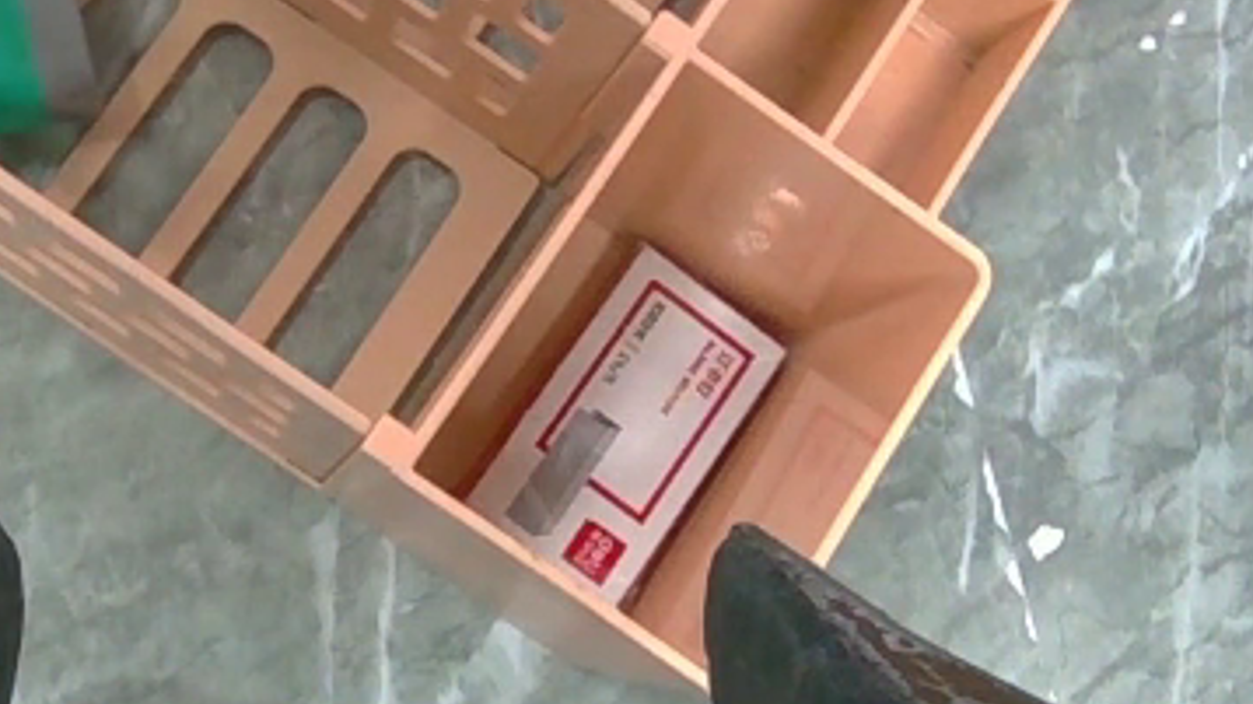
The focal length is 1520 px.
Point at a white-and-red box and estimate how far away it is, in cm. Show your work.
Location: (656, 390)
Edge pixels: (555, 375), (705, 478)
Size in pixels = sqrt((705 - 555)^2 + (478 - 375)^2) = 182 px
Physical size ≈ 3.7 cm
Depth = focal length * physical size / size in pixels = 1520 * 3.7 / 182 = 30.9 cm
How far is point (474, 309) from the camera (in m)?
0.319
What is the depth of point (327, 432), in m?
0.245
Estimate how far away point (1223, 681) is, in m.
0.334
